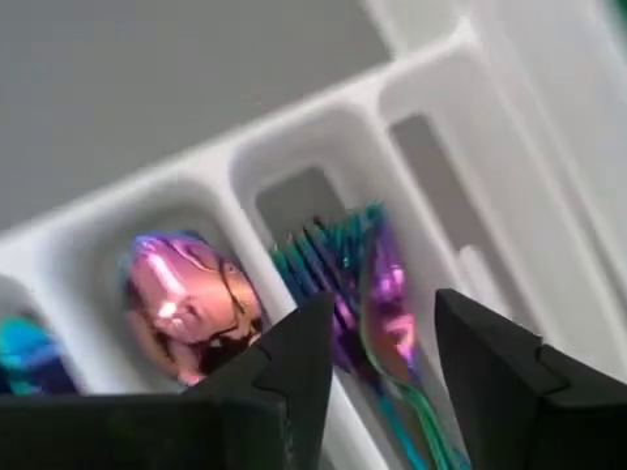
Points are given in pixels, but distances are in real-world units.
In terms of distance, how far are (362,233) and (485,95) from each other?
8.2 cm

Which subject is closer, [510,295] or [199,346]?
[199,346]

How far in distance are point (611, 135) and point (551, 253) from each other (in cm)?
6.4

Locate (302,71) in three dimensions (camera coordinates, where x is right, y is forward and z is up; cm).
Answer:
(-0.5, 19.2, 7.4)

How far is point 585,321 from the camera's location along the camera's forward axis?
20.7cm

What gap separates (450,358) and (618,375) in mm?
182

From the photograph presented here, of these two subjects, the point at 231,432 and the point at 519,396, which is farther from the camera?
the point at 519,396

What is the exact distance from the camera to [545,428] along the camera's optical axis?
0.06 meters

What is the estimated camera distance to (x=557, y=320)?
0.20 m

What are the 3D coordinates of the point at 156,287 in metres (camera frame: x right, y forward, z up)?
(-0.052, 0.145, -0.018)

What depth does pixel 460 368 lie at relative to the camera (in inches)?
3.38

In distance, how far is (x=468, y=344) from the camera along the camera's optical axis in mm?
81

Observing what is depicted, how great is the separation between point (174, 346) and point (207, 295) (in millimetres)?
20

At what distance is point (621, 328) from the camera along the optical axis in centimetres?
21.3

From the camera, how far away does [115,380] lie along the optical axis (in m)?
0.14

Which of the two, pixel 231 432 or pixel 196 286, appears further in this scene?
pixel 196 286

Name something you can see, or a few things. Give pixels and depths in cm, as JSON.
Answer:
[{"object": "fork heads", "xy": [362, 290], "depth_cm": 16.0}, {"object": "spoon bowls", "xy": [182, 294], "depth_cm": 14.6}]

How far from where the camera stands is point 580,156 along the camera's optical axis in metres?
0.21
